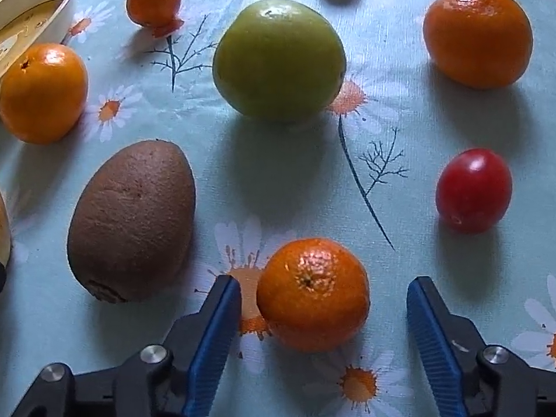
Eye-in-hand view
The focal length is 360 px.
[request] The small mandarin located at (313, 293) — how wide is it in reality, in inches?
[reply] 1.3in
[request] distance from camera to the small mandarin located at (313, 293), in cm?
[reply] 10.0cm
